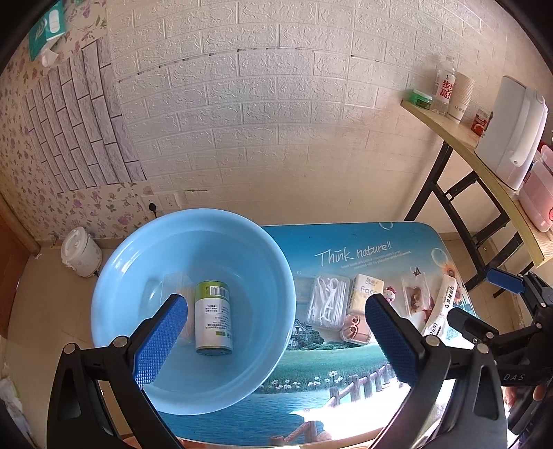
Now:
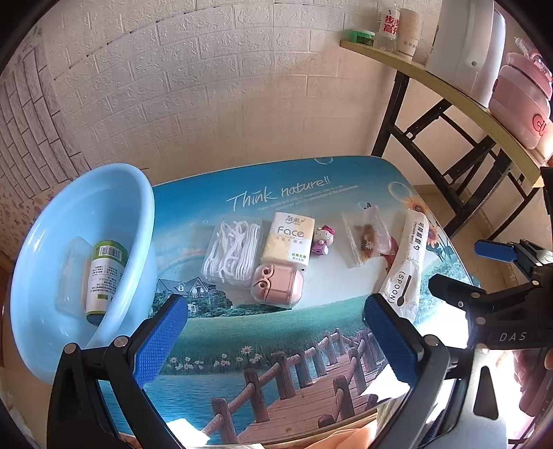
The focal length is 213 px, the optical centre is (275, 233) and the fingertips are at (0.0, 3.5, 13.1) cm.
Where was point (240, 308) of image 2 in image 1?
[329, 344]
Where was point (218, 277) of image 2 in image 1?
[318, 322]
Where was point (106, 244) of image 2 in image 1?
[216, 284]
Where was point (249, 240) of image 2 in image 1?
[340, 295]
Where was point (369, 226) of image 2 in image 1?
[418, 288]
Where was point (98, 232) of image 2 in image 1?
[192, 266]
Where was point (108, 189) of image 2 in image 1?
[212, 232]
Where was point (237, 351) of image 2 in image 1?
[326, 374]
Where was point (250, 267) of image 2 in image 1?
[341, 315]
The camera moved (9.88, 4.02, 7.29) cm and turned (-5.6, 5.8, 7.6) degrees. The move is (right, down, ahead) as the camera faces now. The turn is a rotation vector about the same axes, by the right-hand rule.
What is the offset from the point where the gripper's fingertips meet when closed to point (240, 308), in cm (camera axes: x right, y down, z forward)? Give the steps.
Match in image 1: (329, 344)
Lens distortion: too large to triangulate
Depth ~ 20.0 cm
Right of the camera ~ -3.5 cm
Down from the camera ~ 7.4 cm
Offset = (right, down, depth) - fingertips = (-3.5, 7.4, 20.0) - (0.0, 3.5, 13.1) = (-3.5, 3.9, 6.9) cm
If I closed now, would that point be between the fingertips? no
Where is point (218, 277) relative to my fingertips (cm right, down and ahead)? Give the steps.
Match in image 1: (318, 322)
Lens distortion: too large to triangulate
Depth ~ 19.9 cm
Right of the camera ~ -5.5 cm
Down from the camera ~ 4.3 cm
Offset = (right, down, depth) - fingertips = (-5.5, 4.3, 19.9) - (0.0, 3.5, 13.1) = (-5.5, 0.8, 6.8) cm
If I closed now, would that point be between the fingertips? no
